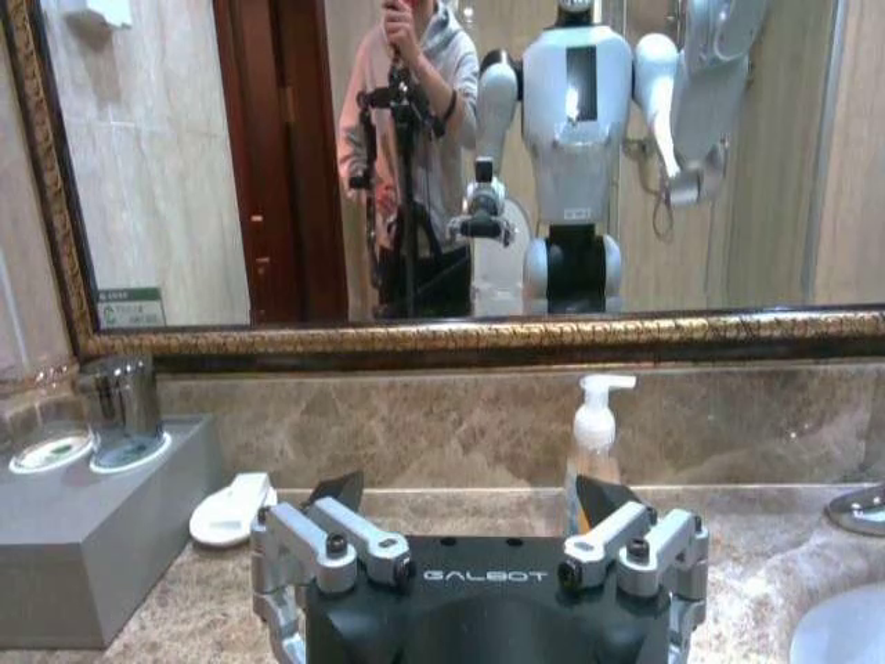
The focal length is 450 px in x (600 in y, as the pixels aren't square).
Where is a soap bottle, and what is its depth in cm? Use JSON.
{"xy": [591, 457], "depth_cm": 34.6}
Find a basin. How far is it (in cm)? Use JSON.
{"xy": [844, 630], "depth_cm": 31.9}
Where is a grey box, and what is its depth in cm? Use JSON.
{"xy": [90, 540], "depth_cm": 31.1}
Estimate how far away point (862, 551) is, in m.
0.356
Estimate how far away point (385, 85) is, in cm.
112.6
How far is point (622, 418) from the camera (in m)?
0.424
